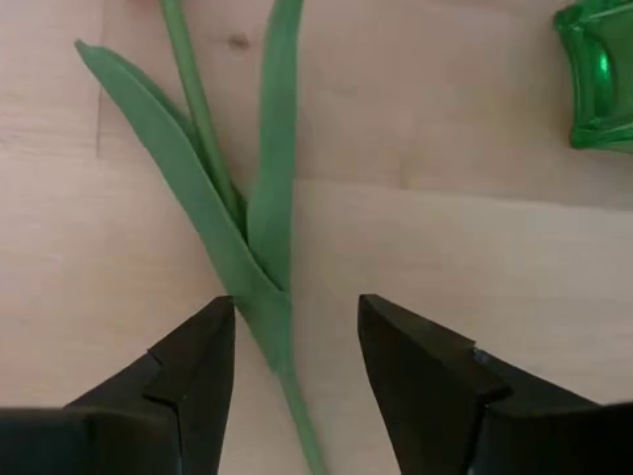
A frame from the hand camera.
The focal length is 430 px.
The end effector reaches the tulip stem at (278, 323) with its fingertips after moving 0.4 cm to the left, 0.7 cm down and 0.8 cm forward.
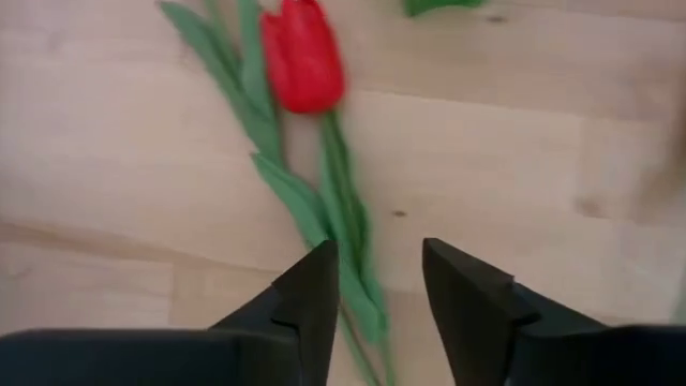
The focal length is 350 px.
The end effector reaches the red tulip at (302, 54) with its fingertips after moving 2.7 cm to the left, 6.1 cm up and 4.9 cm forward.
